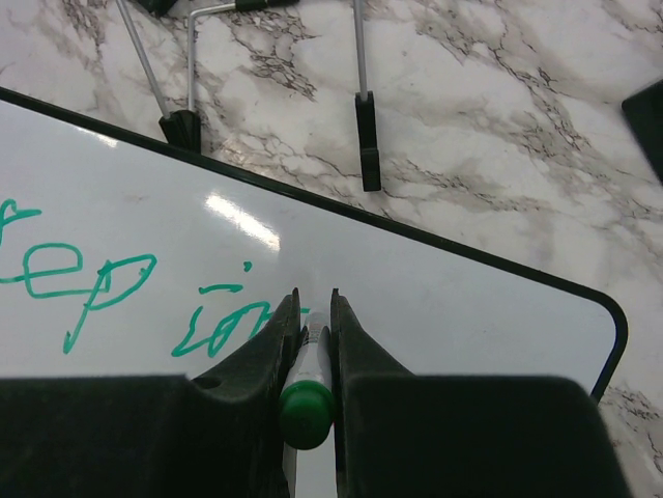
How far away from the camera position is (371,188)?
0.29 m

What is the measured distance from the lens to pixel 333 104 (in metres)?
0.33

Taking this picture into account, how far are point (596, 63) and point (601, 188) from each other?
9.8cm

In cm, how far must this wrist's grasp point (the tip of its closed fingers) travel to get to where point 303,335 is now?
2.3

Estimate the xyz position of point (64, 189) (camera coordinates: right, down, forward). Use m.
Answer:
(-0.125, -0.029, 0.186)

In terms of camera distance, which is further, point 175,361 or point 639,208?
point 639,208

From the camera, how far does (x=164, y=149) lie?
18.4 centimetres

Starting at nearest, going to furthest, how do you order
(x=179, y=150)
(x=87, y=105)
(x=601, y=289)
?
(x=179, y=150)
(x=601, y=289)
(x=87, y=105)

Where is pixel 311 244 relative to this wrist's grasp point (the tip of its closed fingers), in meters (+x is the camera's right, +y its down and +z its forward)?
(-0.005, -0.023, 0.041)

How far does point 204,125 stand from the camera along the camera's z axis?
1.110 ft

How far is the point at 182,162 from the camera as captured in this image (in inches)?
7.29

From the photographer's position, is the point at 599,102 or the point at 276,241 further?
the point at 599,102

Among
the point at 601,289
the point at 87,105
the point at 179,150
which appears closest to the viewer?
the point at 179,150

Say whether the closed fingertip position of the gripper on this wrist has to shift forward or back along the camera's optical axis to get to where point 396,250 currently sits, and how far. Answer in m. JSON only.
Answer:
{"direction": "forward", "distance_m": 0.041}

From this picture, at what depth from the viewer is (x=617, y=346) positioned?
190mm

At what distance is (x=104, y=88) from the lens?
356 mm

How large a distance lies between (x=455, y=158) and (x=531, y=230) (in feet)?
0.25

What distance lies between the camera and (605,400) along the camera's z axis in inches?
10.64

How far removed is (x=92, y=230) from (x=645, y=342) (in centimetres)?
34.3

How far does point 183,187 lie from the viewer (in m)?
0.19

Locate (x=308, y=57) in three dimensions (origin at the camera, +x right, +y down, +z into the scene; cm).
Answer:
(-2.2, -16.0, 33.6)

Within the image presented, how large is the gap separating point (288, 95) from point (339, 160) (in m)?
0.07

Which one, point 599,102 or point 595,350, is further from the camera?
point 599,102

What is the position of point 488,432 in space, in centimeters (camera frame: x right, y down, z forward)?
(1.2, 1.4, 3.1)

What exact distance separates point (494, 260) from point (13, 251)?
22.7 centimetres

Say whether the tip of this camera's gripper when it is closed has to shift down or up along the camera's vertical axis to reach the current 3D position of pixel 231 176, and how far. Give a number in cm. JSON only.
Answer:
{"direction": "up", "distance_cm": 5.4}

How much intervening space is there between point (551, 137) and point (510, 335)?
7.29 inches
